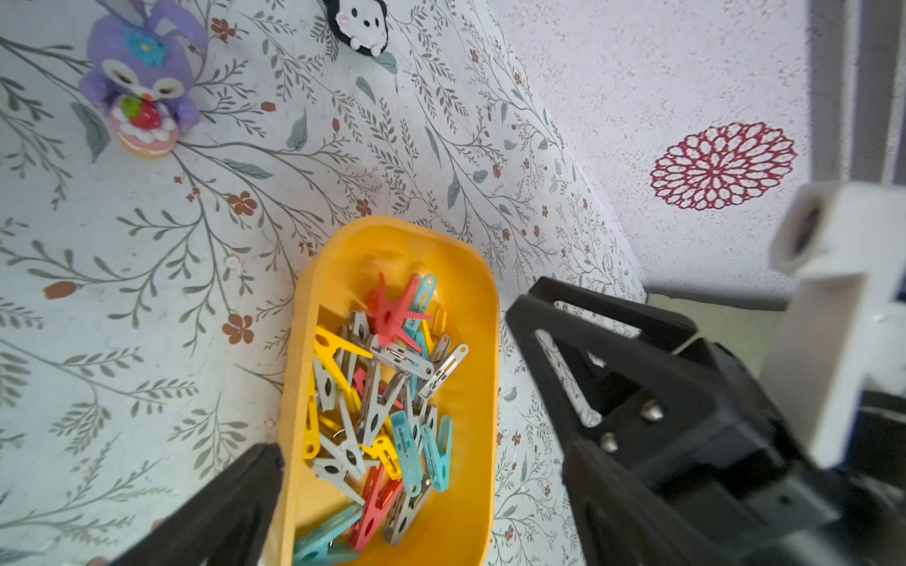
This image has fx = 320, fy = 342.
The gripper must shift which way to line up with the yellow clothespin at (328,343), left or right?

left

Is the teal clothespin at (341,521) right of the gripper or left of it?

left

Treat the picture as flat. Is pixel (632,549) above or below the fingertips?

below

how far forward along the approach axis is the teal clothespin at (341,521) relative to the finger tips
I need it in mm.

about 64 millimetres

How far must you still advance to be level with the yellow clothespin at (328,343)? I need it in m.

about 0.111 metres

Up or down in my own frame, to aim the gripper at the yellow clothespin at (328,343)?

down

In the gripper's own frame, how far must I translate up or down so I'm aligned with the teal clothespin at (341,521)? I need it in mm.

down by 154 millimetres

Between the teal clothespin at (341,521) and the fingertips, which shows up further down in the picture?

the teal clothespin at (341,521)

